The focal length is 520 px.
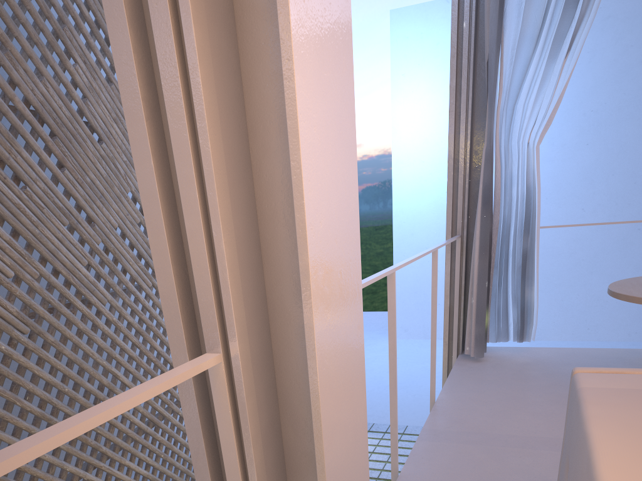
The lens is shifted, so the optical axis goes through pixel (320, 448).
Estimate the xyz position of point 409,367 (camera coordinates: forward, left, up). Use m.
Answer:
(7.11, -1.22, 1.11)

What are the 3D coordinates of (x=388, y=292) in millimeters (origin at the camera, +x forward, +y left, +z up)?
(1129, -147, 341)

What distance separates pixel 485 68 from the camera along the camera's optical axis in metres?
1.88

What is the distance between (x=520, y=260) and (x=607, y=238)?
6.32 metres

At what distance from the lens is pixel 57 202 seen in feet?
7.24

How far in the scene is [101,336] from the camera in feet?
8.61

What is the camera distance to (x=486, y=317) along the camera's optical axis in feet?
6.92

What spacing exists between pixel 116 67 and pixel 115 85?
2727mm

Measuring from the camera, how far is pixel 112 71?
2.60 m

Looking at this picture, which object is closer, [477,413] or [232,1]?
[232,1]

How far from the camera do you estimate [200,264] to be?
18.3 inches

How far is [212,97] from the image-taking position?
1.37ft

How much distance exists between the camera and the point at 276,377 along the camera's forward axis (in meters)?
0.57

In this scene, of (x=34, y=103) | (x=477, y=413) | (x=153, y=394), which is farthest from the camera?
(x=34, y=103)

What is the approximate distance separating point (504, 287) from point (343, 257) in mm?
1797

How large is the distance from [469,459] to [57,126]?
2.24 m

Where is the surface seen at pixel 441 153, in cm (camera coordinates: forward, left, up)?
(736, -172, 420)

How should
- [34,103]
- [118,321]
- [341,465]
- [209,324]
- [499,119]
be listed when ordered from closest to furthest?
[209,324] → [341,465] → [499,119] → [34,103] → [118,321]

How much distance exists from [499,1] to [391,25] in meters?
6.89

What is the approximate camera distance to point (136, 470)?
112 inches

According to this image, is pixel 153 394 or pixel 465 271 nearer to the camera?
pixel 153 394

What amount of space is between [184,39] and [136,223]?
2.64m

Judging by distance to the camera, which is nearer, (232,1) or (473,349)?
(232,1)
